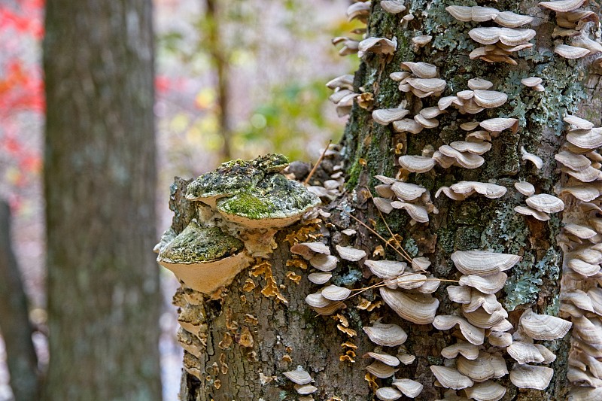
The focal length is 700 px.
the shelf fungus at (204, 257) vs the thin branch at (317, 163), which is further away the thin branch
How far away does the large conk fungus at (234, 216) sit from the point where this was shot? 475 millimeters
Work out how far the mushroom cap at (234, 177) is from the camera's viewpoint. 487 millimeters
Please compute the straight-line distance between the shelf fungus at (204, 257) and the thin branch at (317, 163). 163 millimeters
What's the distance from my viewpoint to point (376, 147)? 547 millimeters
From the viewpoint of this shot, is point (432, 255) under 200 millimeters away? no
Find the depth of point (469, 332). 474 millimeters
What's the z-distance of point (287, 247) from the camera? 510 millimeters
